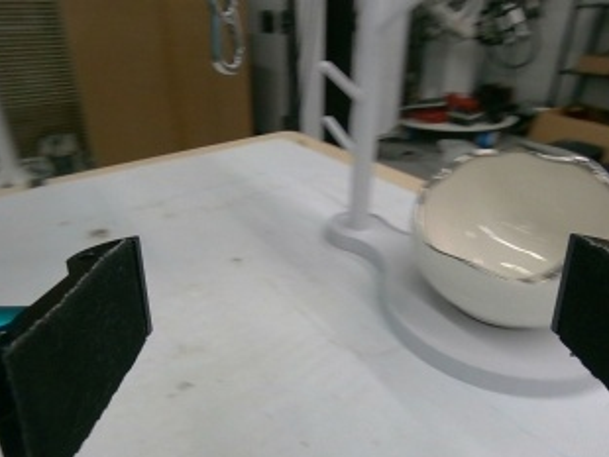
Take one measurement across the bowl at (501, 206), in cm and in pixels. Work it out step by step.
Physical span ~ 12.7 cm
Edges: (442, 294), (592, 161)
Span in the image = sqrt((592 - 442)**2 + (294 - 161)**2) = 200 px
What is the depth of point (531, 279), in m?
0.233
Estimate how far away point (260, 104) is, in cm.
255.0
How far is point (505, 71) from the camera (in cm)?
312.7
